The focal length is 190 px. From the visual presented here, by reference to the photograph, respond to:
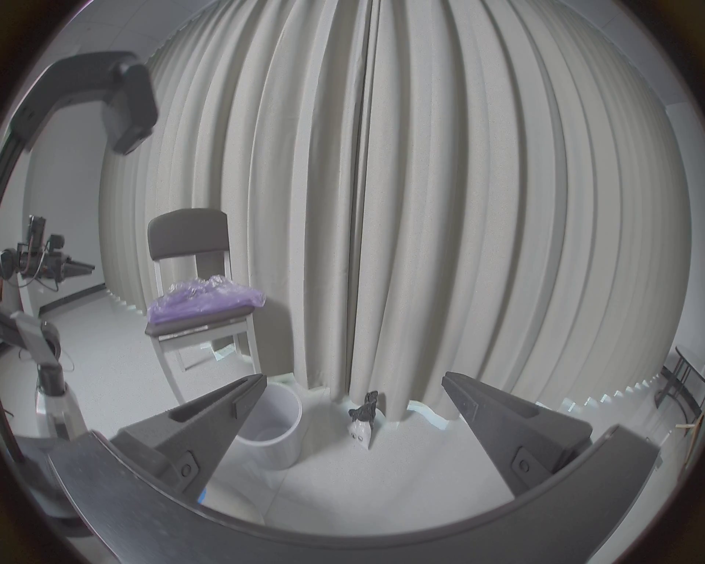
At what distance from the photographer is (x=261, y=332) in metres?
0.758

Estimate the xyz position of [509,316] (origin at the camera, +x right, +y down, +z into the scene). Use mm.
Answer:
(548, 117, 539)

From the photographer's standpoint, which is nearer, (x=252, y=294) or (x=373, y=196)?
(x=373, y=196)

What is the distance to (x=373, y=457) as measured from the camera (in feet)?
1.706

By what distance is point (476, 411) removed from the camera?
0.200 ft

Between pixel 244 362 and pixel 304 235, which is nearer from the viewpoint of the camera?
pixel 304 235

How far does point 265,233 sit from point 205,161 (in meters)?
0.542

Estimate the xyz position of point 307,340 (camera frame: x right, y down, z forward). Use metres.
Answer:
(-0.178, 0.229, 0.719)

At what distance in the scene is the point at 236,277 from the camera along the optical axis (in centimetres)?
81.3

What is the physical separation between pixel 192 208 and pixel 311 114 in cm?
70.4

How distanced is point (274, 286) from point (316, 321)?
0.730ft

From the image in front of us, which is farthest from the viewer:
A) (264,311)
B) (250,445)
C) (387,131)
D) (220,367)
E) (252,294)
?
(220,367)

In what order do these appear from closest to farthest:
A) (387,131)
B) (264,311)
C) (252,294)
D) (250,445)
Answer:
(250,445)
(387,131)
(252,294)
(264,311)

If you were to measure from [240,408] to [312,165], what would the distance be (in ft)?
2.115

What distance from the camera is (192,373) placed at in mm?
752

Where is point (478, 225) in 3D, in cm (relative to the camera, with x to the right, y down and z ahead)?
(38.9, -17.6, 50.6)

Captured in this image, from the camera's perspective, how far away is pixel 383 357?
652 millimetres

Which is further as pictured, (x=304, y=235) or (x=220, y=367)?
(x=220, y=367)

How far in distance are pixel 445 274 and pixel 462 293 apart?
84 mm

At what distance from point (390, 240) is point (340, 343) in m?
0.388

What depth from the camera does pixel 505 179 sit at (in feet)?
1.370

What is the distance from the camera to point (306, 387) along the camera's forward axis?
2.599 feet

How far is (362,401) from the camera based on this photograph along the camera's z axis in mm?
715
